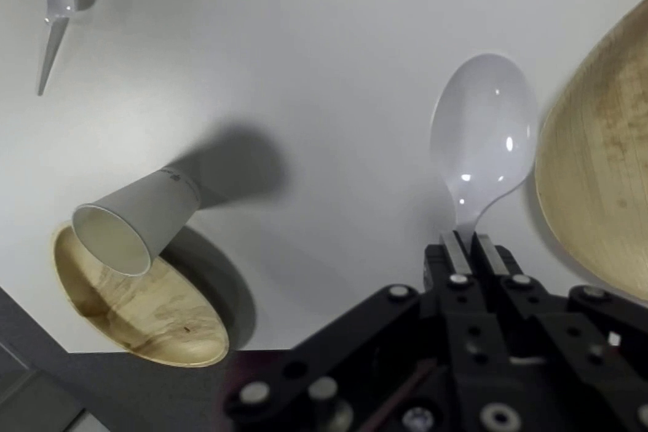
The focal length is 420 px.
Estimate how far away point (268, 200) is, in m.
0.409
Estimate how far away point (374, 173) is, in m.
0.358
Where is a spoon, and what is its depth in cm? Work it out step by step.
Pixel: (484, 122)
Opposite edges: (430, 148), (535, 148)
Apparent size = 535 − 430 = 105 px
True size ≈ 4.1 cm
Depth = focal length × true size / apparent size = 420 × 4.1 / 105 = 16.4 cm
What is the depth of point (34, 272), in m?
0.617
